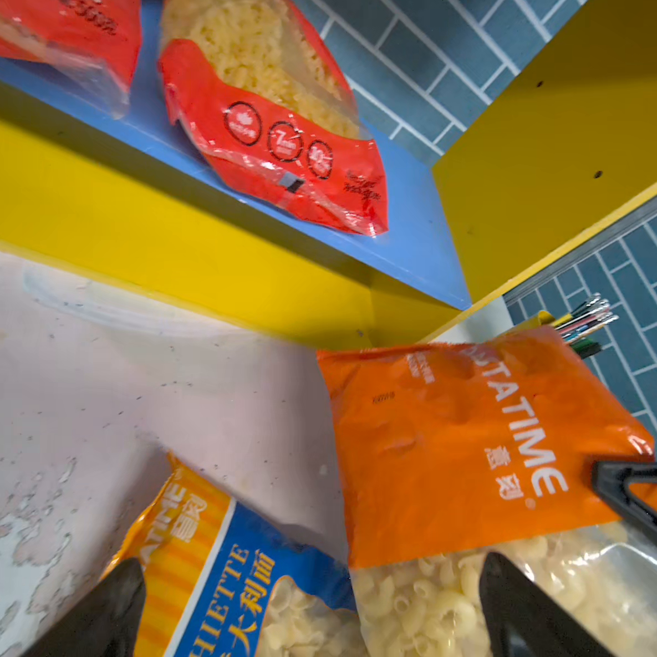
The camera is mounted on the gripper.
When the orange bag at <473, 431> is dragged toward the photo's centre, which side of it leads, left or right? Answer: left
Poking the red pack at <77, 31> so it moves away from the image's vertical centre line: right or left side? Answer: right
